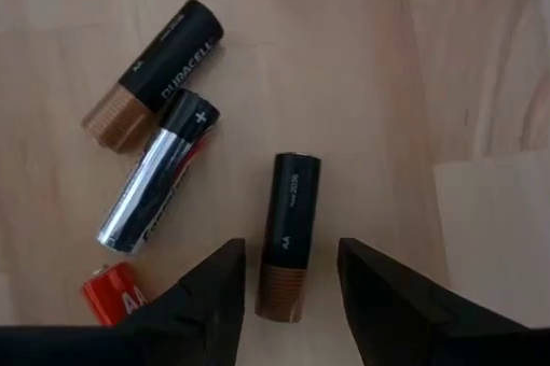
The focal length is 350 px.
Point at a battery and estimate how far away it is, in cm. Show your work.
Pixel: (296, 167)
Edges: (277, 320), (299, 154)
Size in pixels = sqrt((299 - 277)^2 + (320 - 154)^2) = 167 px
Real size: about 4.7 cm
Depth = focal length * real size / size in pixels = 350 * 4.7 / 167 = 9.9 cm
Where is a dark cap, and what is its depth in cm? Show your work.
Pixel: (191, 115)
Edges: (169, 104), (208, 128)
Size in pixels = sqrt((208 - 169)^2 + (128 - 104)^2) = 46 px
Real size: about 1.2 cm
Depth = focal length * real size / size in pixels = 350 * 1.2 / 46 = 9.1 cm
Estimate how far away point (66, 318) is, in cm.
10.6
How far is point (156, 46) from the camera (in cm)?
9.6
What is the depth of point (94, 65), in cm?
10.7
